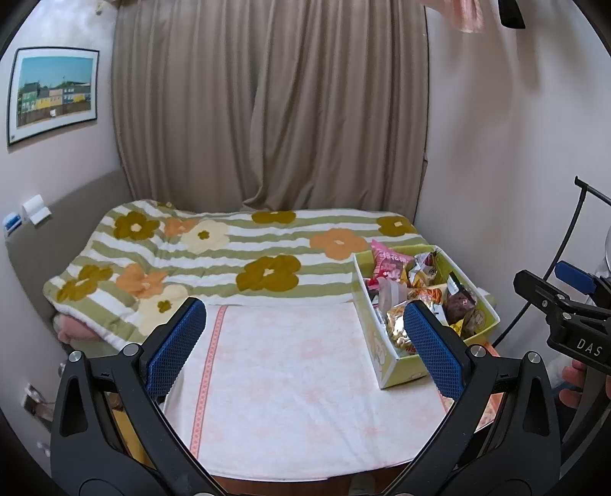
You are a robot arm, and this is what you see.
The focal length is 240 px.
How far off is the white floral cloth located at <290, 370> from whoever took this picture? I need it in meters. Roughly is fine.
around 0.42 m
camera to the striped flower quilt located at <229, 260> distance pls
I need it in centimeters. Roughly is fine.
around 108 cm
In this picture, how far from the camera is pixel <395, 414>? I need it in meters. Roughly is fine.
around 0.32 m
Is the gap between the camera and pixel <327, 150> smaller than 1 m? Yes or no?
no
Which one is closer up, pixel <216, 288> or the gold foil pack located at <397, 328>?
the gold foil pack located at <397, 328>
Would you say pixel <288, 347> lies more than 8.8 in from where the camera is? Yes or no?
yes
